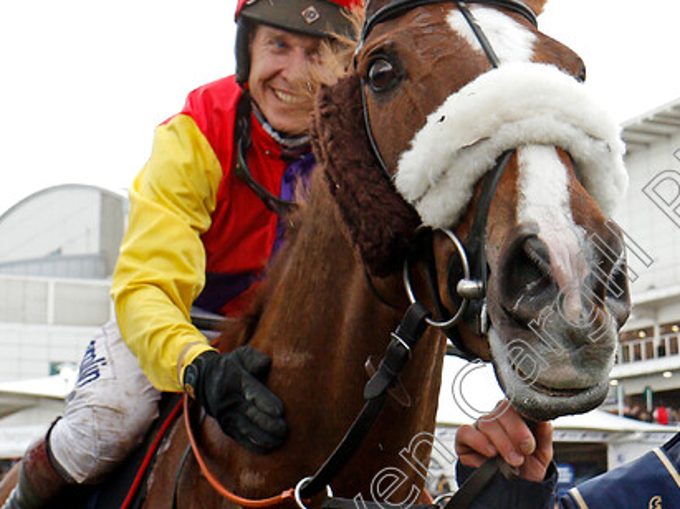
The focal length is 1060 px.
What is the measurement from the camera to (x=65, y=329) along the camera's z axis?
114 ft

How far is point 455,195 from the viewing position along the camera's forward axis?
1536 millimetres

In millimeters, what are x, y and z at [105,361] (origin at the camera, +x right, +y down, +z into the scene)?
(-530, 242, 2508)

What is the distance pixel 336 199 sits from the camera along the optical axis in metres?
1.79

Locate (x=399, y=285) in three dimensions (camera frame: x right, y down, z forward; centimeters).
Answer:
(10, 5, 175)

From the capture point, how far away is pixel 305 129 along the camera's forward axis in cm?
227

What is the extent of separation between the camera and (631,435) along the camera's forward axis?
13420mm

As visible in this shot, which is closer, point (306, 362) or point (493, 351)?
point (493, 351)

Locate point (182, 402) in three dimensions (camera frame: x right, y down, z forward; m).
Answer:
(-0.33, 0.31, 2.29)

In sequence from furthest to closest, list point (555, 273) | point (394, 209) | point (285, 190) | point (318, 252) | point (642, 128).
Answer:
point (642, 128) → point (285, 190) → point (318, 252) → point (394, 209) → point (555, 273)

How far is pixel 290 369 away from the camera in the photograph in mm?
1965

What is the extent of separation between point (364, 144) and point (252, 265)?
37.0 inches

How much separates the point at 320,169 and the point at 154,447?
0.75m

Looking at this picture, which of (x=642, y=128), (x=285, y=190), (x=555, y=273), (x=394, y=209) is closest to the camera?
(x=555, y=273)

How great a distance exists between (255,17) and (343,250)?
731 millimetres

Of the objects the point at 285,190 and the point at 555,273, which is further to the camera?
the point at 285,190

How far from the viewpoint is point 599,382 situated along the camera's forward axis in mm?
1334

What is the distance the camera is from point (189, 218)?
2.40m

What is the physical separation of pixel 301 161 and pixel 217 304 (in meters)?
0.51

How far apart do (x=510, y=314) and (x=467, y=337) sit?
224 mm

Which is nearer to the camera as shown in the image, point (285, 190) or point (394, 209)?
point (394, 209)

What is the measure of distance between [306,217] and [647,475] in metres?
0.83

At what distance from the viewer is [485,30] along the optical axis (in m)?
1.67
